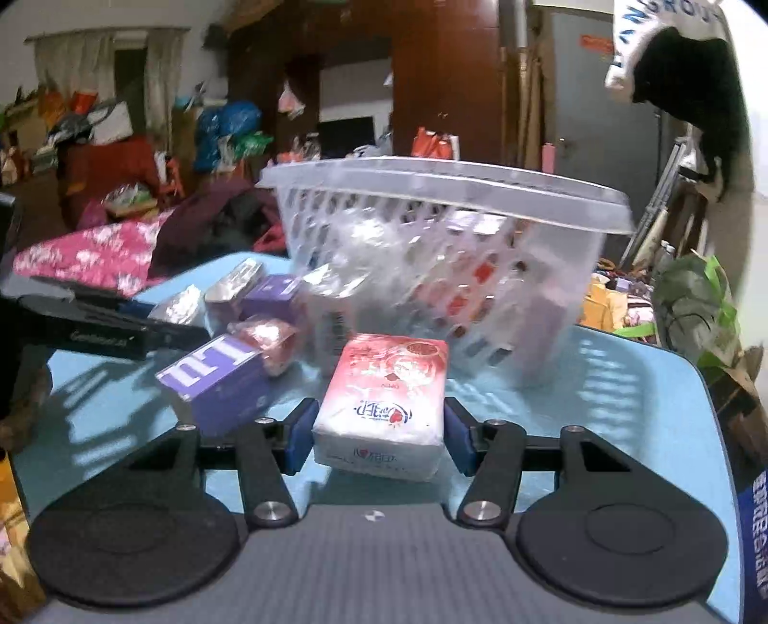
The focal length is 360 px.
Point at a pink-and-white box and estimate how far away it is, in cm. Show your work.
Pixel: (379, 419)
Edges: (324, 399), (442, 412)
Span in pixels = sqrt((442 - 324)^2 + (412 - 399)^2) = 119 px
Physical span: about 4.4 cm
Distance from the camera = focal length * physical span / span in pixels = 360 * 4.4 / 119 = 13.3 cm
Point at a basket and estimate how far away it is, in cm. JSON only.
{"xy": [494, 265], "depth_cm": 19.8}
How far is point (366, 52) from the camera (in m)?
2.287
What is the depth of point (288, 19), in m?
2.173
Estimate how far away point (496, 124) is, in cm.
189.4
